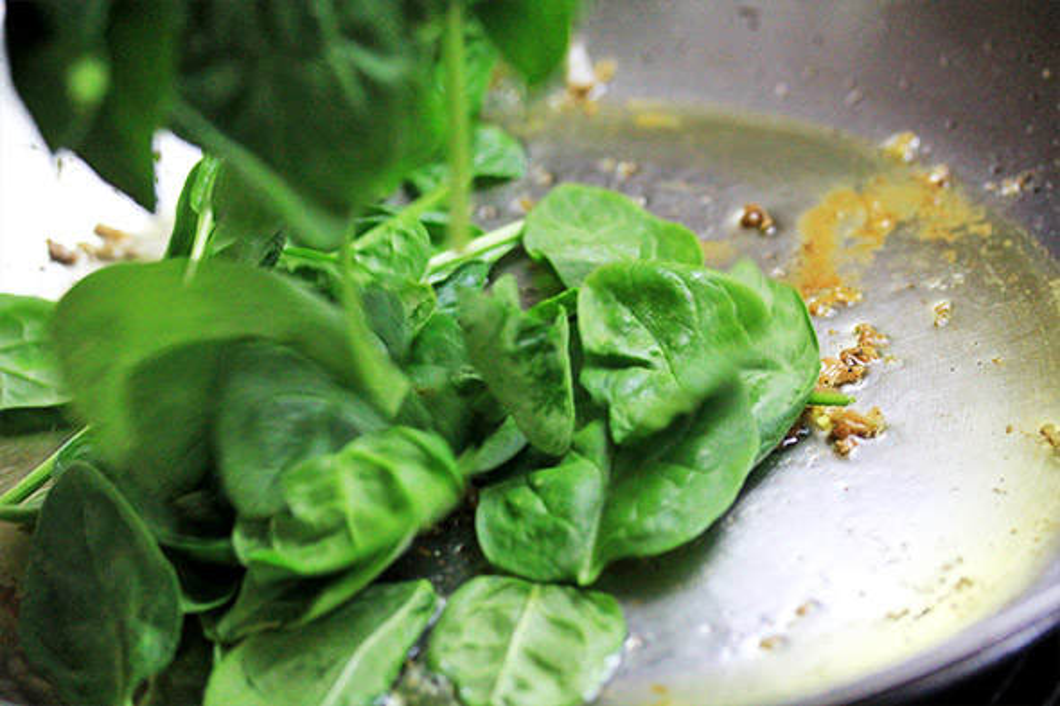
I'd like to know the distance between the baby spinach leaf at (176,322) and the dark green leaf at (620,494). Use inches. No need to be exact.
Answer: 3 inches
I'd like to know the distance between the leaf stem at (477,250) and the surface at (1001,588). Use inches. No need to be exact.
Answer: 5 inches
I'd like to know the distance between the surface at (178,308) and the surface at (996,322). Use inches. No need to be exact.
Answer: 6 inches
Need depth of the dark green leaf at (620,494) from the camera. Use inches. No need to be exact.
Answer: 11 inches
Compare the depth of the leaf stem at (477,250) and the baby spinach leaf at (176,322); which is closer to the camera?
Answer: the baby spinach leaf
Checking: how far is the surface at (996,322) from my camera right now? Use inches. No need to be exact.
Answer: 13 inches
